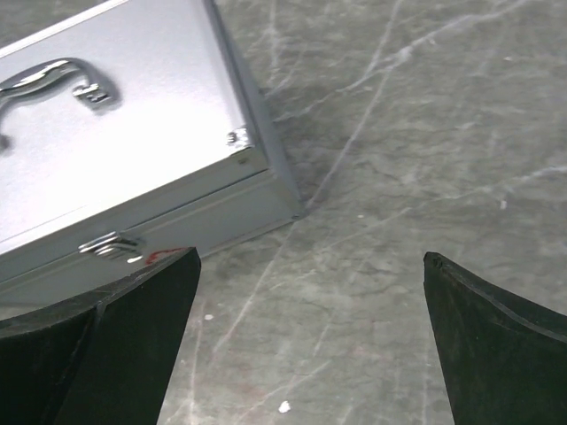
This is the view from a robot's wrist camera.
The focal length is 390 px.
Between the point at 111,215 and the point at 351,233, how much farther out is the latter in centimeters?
11.3 cm

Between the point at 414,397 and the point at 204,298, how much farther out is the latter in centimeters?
6.8 cm

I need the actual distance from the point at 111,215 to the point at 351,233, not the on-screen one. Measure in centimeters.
20.3 cm

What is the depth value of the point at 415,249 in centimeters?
33.9 cm

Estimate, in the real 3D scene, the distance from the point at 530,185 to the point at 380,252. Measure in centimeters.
14.9 cm

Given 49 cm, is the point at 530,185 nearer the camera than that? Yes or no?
yes

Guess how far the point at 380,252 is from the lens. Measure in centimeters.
34.6 cm

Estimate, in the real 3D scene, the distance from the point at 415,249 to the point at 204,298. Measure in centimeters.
20.4 cm

